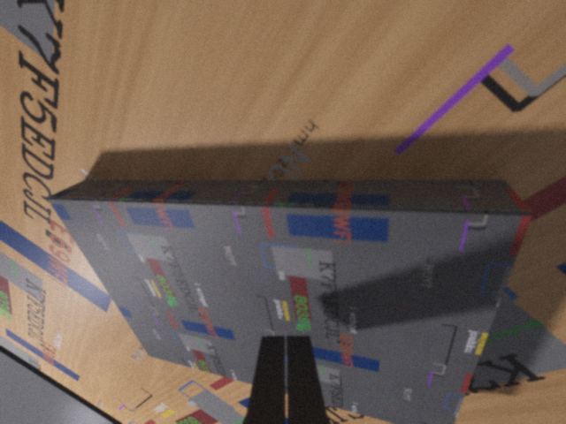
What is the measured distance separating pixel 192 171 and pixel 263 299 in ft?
0.21

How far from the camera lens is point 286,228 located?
92mm

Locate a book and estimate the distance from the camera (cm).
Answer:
(312, 271), 9.8 cm

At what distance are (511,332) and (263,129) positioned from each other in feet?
0.42

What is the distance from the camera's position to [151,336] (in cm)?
16.9

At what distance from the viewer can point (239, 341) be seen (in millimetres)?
139

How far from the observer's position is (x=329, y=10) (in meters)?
0.07

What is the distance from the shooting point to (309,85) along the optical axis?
0.277ft

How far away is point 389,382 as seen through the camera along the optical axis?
0.389 feet

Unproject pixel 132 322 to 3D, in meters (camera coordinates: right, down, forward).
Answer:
(-0.094, 0.069, 0.167)

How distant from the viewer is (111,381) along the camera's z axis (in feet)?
1.02

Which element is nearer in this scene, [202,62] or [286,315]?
[202,62]

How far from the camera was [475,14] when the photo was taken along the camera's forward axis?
0.07m

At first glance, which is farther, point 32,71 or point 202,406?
point 202,406

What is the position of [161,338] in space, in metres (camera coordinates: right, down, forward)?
(-0.075, 0.078, 0.166)

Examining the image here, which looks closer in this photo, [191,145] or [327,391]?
[191,145]

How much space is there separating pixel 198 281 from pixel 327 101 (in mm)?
93
